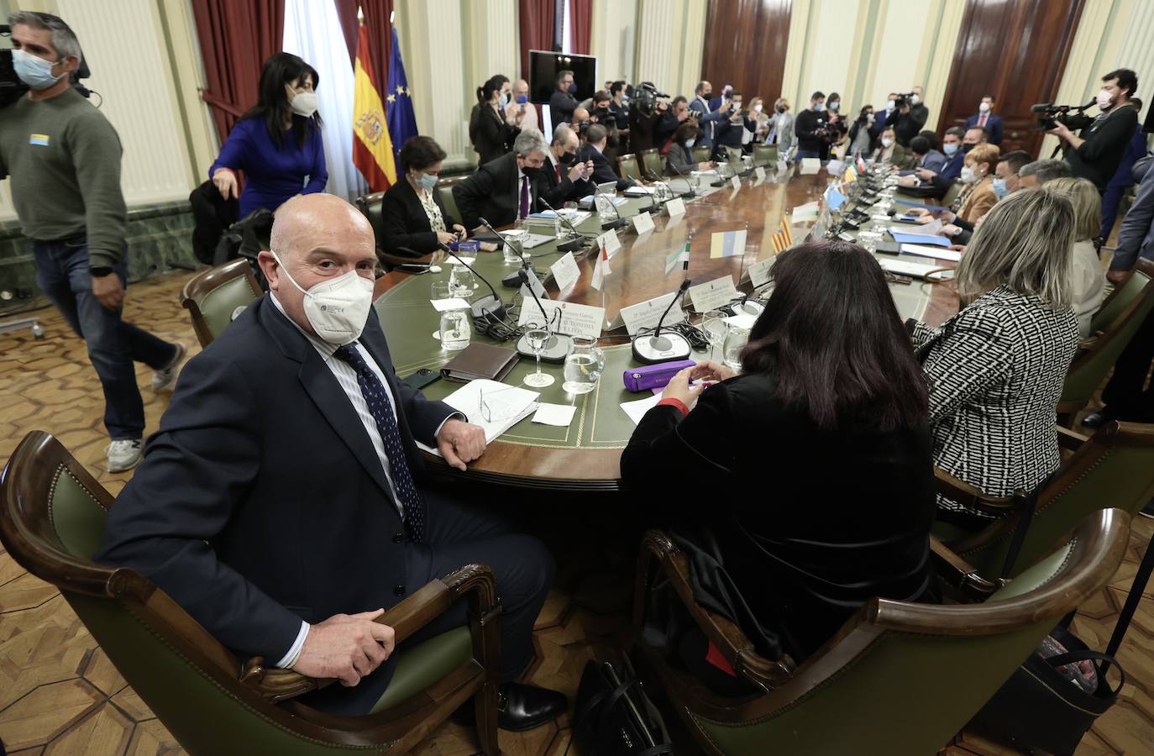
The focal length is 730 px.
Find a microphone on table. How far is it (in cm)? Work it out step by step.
Pixel: (665, 342)
Edges: (650, 364), (688, 278)
Apparent size = sqrt((688 - 650)^2 + (364 - 278)^2) = 94 px
Real size: about 24.6 cm
Depth = focal length * real size / apparent size = 730 * 24.6 / 94 = 191.0 cm
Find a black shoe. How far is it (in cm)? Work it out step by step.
Pixel: (519, 707)
Edges: (453, 715), (568, 702)
Apparent size = sqrt((568 - 453)^2 + (715 - 702)^2) = 116 px
Real size: about 26.1 cm
Depth = focal length * real size / apparent size = 730 * 26.1 / 116 = 164.2 cm
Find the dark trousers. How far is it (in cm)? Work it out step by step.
Pixel: (102, 332)
Edges: (55, 241), (144, 433)
Apparent size = sqrt((144 - 55)^2 + (433 - 241)^2) = 212 px
Real size: about 68.9 cm
Depth = focal length * real size / apparent size = 730 * 68.9 / 212 = 237.3 cm
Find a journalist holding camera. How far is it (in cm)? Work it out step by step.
Pixel: (1098, 129)
Edges: (1076, 175), (1128, 68)
Apparent size = sqrt((1128 - 1076)^2 + (175 - 68)^2) = 119 px
Real size: about 69.2 cm
Depth = focal length * real size / apparent size = 730 * 69.2 / 119 = 424.5 cm
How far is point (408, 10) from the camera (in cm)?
566.3
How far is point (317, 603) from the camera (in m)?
1.285
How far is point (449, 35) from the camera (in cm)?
604.3
